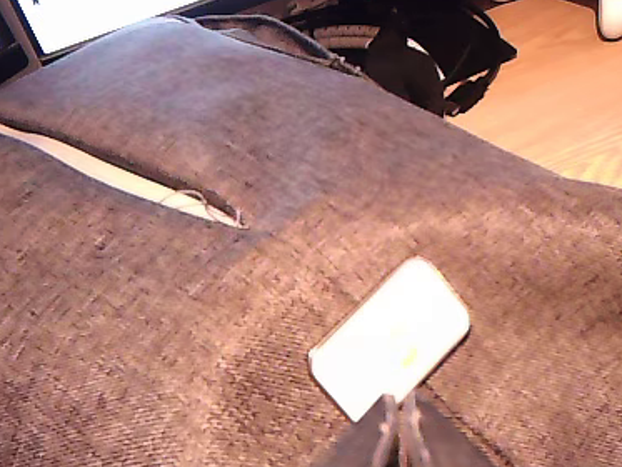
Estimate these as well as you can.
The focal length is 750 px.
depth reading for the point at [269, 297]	9.0 inches
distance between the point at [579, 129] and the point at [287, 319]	16.1 inches
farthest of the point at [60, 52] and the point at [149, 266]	The point at [60, 52]
